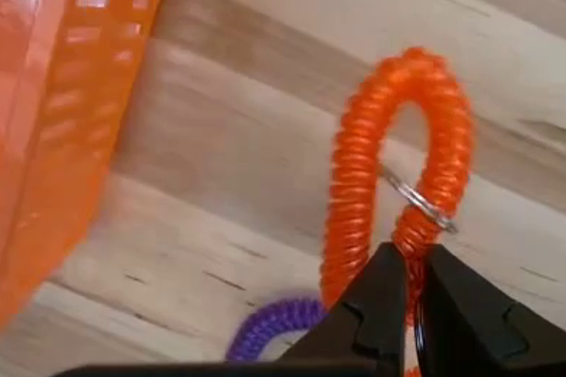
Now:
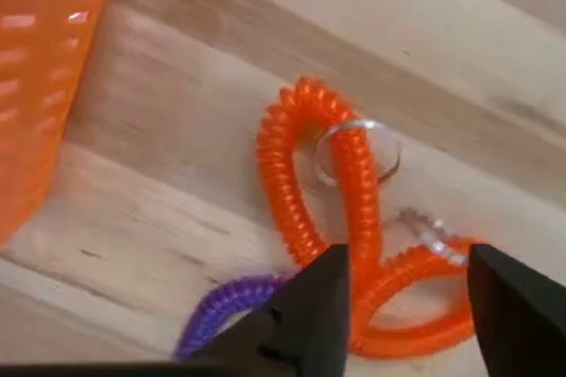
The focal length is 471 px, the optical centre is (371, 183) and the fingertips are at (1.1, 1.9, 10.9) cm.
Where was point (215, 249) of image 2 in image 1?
[253, 273]
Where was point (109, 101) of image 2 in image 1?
[151, 132]
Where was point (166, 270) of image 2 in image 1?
[206, 295]
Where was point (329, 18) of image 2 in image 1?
[363, 47]
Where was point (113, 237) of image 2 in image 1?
[156, 262]
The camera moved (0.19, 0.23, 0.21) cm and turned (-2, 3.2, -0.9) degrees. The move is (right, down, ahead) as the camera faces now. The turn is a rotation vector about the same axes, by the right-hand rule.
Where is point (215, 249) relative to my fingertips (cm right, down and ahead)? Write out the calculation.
In image 1: (253, 273)
Lens distortion: small
Without the rotation = (253, 273) rotated by (2, -3.2, 0.9) degrees = (224, 255)
Disparity in x = 224 - 215 = 9 px, too small to triangulate
Depth by eye: about 14.8 cm
Right of the camera = (x - centre x) * depth / focal length = (215 - 371) * 14.8 / 471 = -4.9 cm
Down from the camera = (y - centre y) * depth / focal length = (249 - 183) * 14.8 / 471 = 2.1 cm
Offset = (right, down, depth) - fingertips = (-4.9, 2.1, 14.8) - (1.1, 1.9, 10.9) = (-6.0, 0.2, 3.9) cm
If I closed now, would that point be between the fingertips? no
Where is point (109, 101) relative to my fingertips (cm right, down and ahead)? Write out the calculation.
In image 1: (151, 132)
Lens distortion: small
Without the rotation = (151, 132) rotated by (2, -3.2, 0.9) degrees = (118, 110)
Disparity in x = 118 - 109 = 9 px, too small to triangulate
Depth by eye: about 13.4 cm
Right of the camera = (x - centre x) * depth / focal length = (109 - 371) * 13.4 / 471 = -7.5 cm
Down from the camera = (y - centre y) * depth / focal length = (101 - 183) * 13.4 / 471 = -2.3 cm
Offset = (right, down, depth) - fingertips = (-7.5, -2.3, 13.4) - (1.1, 1.9, 10.9) = (-8.6, -4.2, 2.5) cm
If I closed now, would that point be between the fingertips? no
